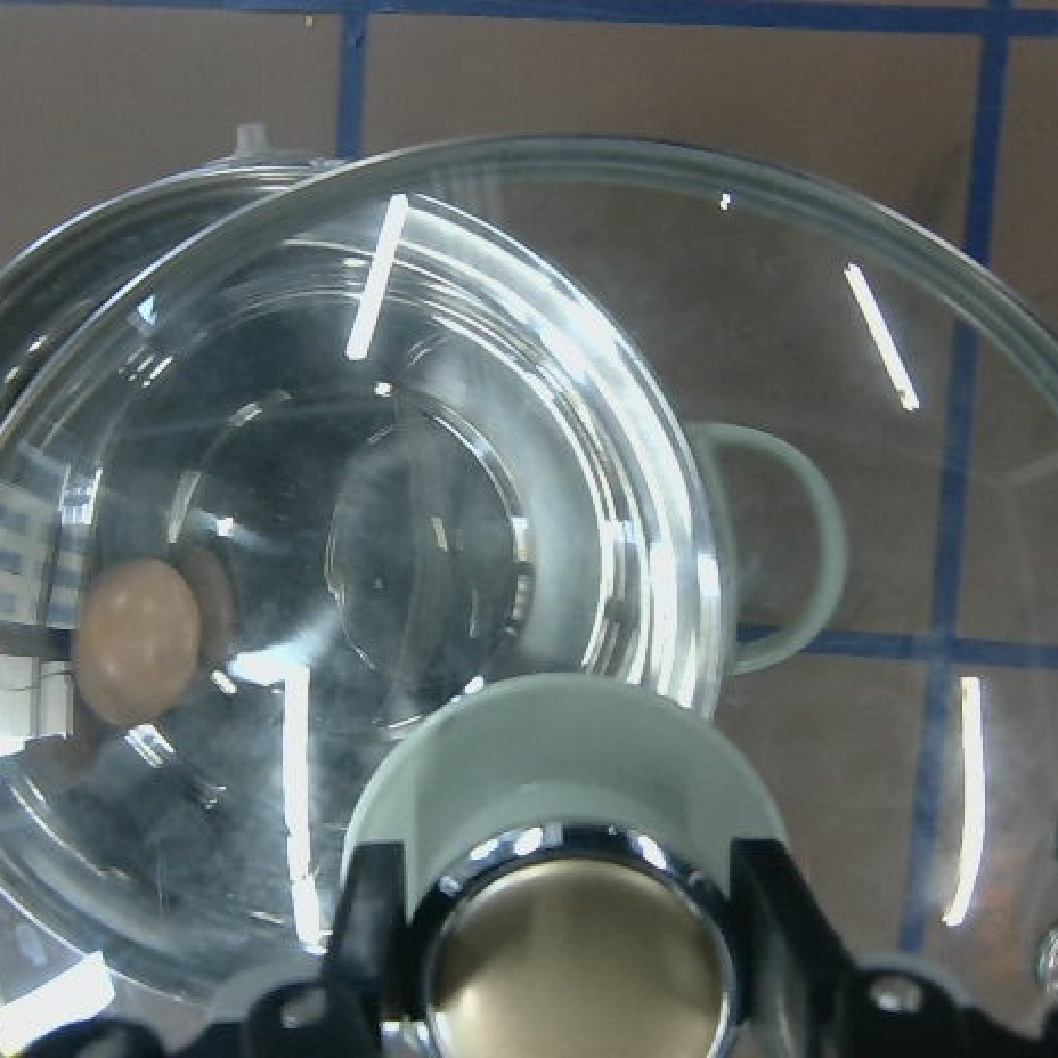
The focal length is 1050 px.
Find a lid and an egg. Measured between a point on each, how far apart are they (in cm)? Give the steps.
Lid: at (240, 612), depth ≈ 28.9 cm
Egg: at (140, 630), depth ≈ 26.4 cm
Difference across the image ≈ 1.9 cm
Depth difference = 28.9 − 26.4 = 2.5 cm
Distance = √(difference across the image² + depth difference²) = √(1.9² + 2.5²) = 3.1 cm
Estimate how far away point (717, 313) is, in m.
0.38
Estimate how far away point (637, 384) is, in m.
0.27
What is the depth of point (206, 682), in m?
0.29
